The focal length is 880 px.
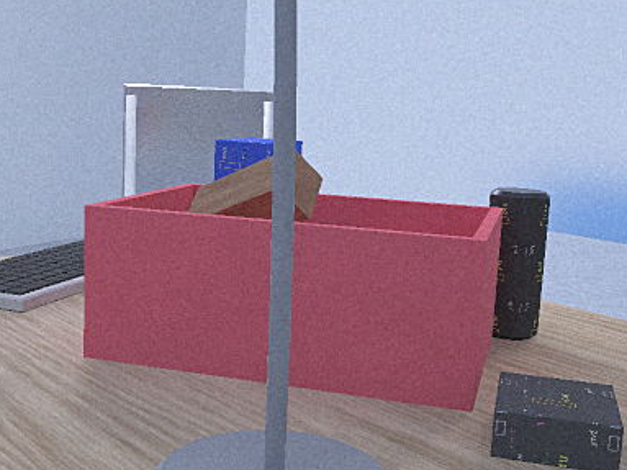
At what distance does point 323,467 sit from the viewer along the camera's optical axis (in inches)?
18.23

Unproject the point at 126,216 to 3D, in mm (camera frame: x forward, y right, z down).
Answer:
(659, -140, -14)

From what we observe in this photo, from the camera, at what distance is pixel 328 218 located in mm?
816

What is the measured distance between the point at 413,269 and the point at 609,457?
0.174m

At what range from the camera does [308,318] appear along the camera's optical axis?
632 mm

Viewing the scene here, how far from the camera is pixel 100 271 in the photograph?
671mm

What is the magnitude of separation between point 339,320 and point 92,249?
19.9 cm

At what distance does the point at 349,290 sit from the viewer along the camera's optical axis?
62.1cm

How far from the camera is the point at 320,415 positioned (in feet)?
1.932

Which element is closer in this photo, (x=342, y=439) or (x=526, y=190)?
(x=342, y=439)

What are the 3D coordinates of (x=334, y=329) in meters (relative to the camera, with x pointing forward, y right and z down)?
(0.628, 0.015, 0.068)

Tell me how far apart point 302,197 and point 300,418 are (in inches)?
7.42

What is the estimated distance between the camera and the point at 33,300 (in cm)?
81.8

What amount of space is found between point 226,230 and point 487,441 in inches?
9.16

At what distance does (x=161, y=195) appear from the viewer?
776 mm

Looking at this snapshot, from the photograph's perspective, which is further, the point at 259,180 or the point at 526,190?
the point at 526,190
